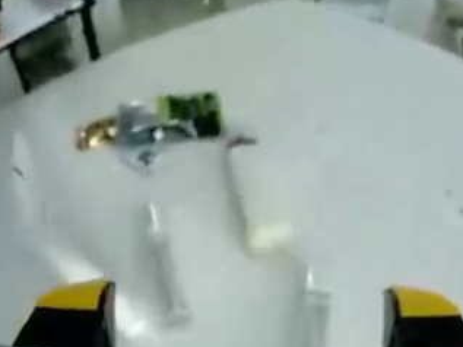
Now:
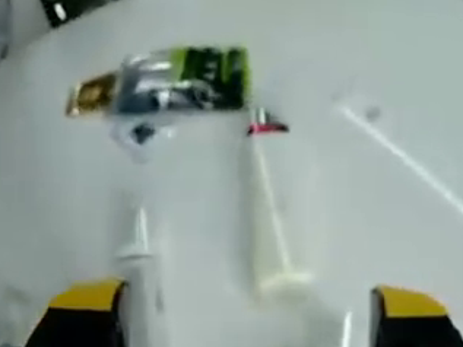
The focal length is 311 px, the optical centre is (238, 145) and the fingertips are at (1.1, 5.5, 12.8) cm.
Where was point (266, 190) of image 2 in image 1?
[246, 183]
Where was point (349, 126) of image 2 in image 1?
[316, 142]
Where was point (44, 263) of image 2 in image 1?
[74, 257]
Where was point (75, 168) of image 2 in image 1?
[92, 187]
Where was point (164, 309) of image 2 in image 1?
[182, 273]
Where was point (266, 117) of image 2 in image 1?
[238, 137]
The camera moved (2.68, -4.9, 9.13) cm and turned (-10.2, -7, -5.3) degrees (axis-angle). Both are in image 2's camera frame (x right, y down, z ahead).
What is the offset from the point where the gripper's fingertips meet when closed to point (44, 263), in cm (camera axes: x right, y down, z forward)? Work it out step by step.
In image 1: (74, 257)
Lens distortion: too large to triangulate
Estimated depth: about 21.1 cm
Right of the camera: about -16.4 cm
Down from the camera: about 9.9 cm
Offset = (right, down, depth) - fingertips = (-16.4, 9.9, 21.1) - (1.1, 5.5, 12.8) = (-17.5, 4.4, 8.3) cm
Would the fingertips close on that exact spot? no
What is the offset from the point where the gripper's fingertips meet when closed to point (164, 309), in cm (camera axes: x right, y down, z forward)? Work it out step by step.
In image 1: (182, 273)
Lens distortion: too large to triangulate
Estimated depth: about 19.3 cm
Right of the camera: about -5.2 cm
Down from the camera: about 11.6 cm
Offset = (right, down, depth) - fingertips = (-5.2, 11.6, 19.3) - (1.1, 5.5, 12.8) = (-6.3, 6.1, 6.5) cm
Would the fingertips close on that exact spot? no
